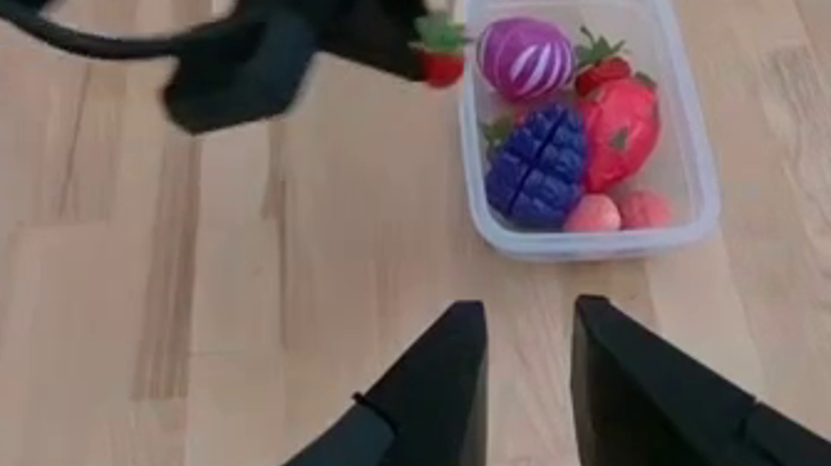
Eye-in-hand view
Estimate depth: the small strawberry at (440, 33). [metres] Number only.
0.357

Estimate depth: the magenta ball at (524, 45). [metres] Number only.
0.432

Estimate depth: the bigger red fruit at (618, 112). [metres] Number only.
0.410

